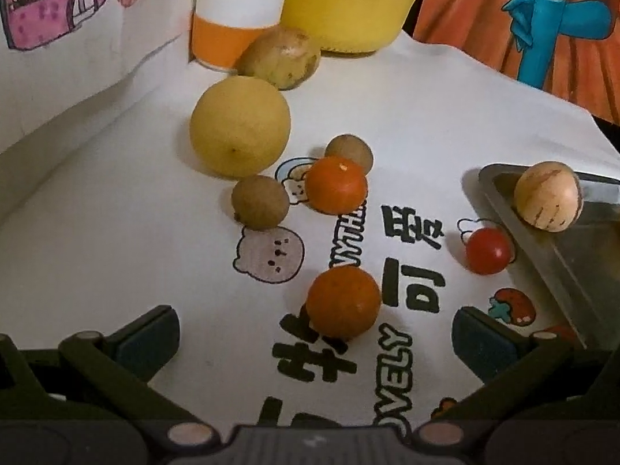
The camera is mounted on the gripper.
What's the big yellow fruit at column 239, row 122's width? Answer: 5.6 centimetres.
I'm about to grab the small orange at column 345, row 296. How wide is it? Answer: 2.9 centimetres.
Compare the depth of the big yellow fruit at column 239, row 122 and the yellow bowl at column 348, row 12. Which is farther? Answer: The yellow bowl.
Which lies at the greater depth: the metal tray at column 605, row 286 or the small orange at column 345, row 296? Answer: The metal tray.
